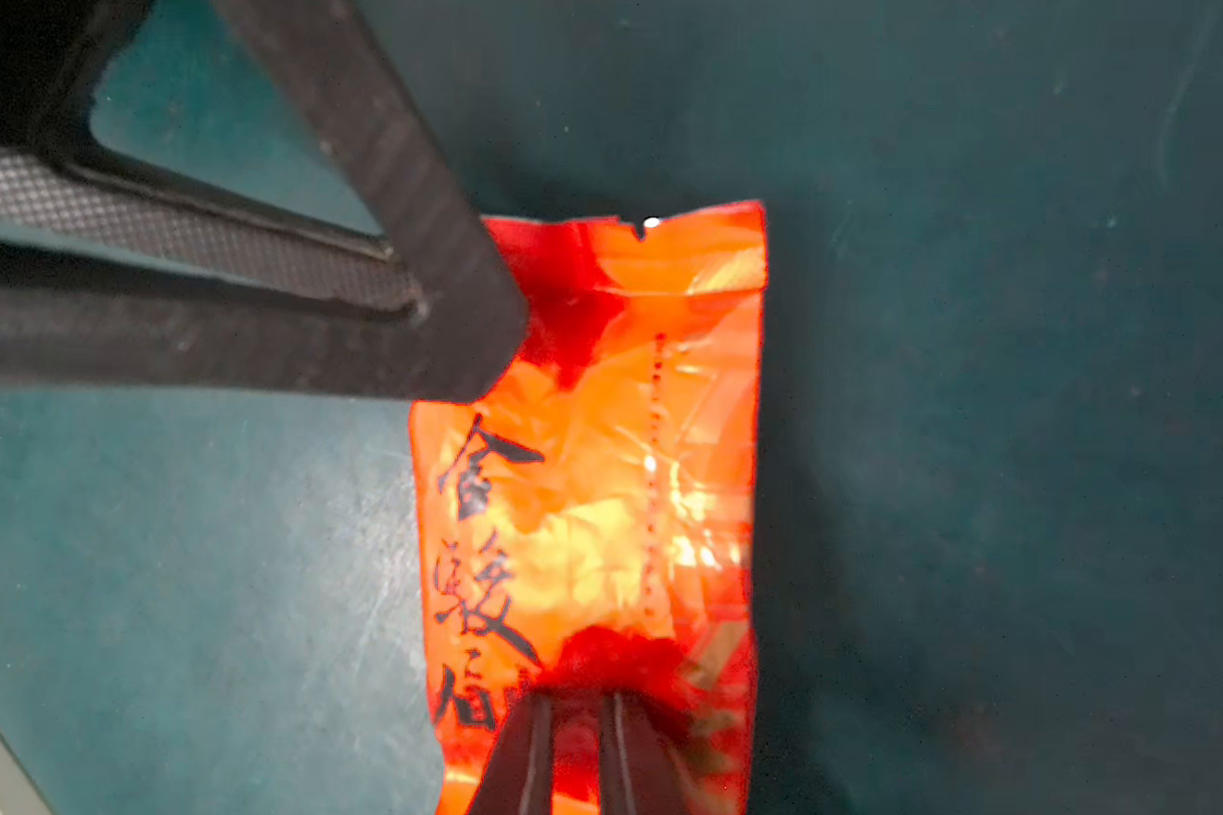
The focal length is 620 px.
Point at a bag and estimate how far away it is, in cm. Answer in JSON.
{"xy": [587, 481], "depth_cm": 9.2}
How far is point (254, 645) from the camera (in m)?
0.14
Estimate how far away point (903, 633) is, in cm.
10.2
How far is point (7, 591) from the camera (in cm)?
17.3
